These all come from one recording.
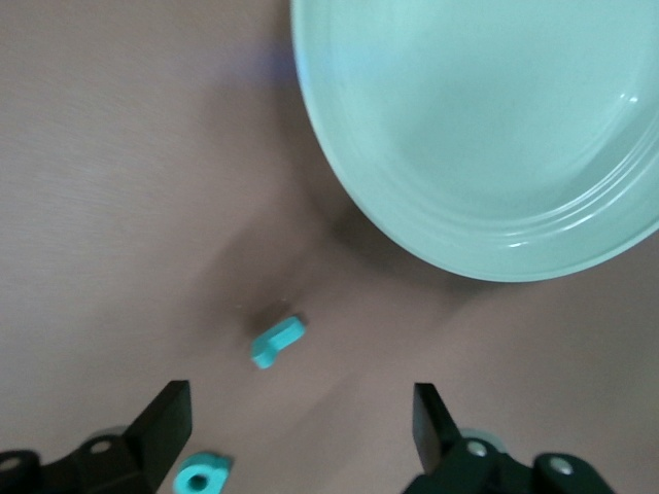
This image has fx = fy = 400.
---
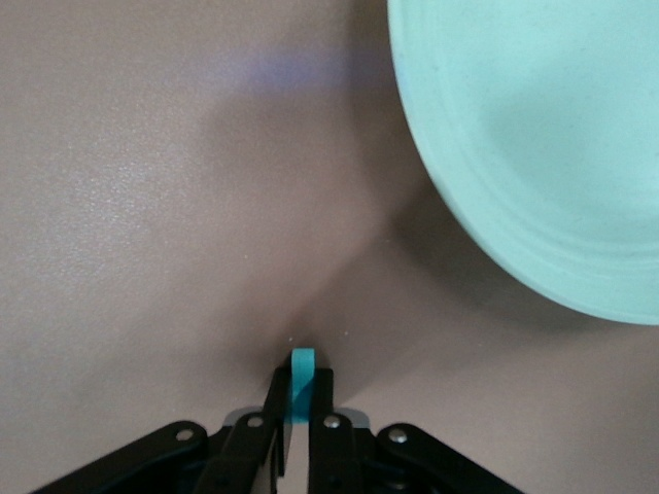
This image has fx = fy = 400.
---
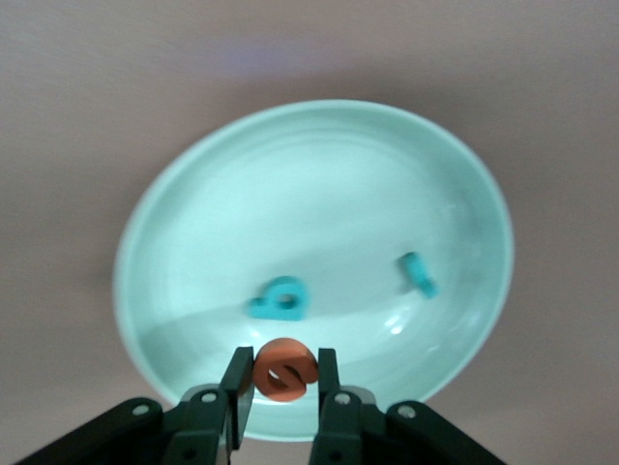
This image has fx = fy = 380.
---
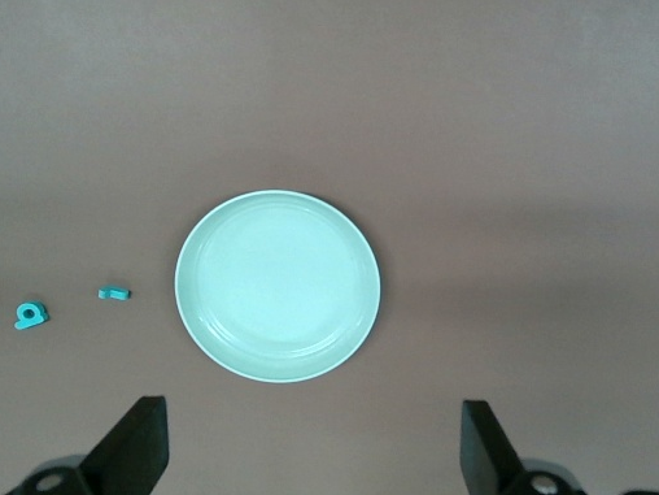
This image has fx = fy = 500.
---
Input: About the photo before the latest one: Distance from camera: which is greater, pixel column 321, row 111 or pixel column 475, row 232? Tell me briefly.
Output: Pixel column 475, row 232 is further away.
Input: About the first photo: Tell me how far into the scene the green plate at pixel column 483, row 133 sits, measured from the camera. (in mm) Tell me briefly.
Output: About 173 millimeters from the camera.
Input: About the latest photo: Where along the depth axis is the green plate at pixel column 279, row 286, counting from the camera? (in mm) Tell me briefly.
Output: Around 510 millimeters.
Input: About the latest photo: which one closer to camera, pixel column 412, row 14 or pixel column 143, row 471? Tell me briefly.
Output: Pixel column 143, row 471 sits closer.
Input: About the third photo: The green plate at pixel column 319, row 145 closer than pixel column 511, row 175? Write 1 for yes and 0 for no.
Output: 1
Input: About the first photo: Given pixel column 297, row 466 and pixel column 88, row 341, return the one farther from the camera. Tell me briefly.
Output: Pixel column 297, row 466 is the farther one.
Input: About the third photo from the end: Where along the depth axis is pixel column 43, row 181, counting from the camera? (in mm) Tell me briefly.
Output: Estimated at 131 millimeters.
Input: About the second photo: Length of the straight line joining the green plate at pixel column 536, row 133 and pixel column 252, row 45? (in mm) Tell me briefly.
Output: approx 97 millimeters
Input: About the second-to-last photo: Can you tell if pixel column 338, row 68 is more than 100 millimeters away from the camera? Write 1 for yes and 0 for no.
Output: 1
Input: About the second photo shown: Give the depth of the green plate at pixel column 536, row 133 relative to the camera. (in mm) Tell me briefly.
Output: I'd estimate 132 millimeters.
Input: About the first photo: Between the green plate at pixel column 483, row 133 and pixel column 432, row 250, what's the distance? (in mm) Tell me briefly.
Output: The distance is about 57 millimeters.
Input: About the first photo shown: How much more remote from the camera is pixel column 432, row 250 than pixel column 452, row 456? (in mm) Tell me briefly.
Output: Roughly 63 millimeters farther from the camera.
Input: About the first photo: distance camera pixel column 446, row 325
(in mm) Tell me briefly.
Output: Roughly 207 millimeters.
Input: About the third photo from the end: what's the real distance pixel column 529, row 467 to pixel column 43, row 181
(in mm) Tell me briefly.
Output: I get 225 millimeters.
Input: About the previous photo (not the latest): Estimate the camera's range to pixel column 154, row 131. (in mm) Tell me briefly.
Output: I'd estimate 169 millimeters.
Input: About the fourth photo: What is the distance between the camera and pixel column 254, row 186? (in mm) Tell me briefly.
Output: About 488 millimeters.
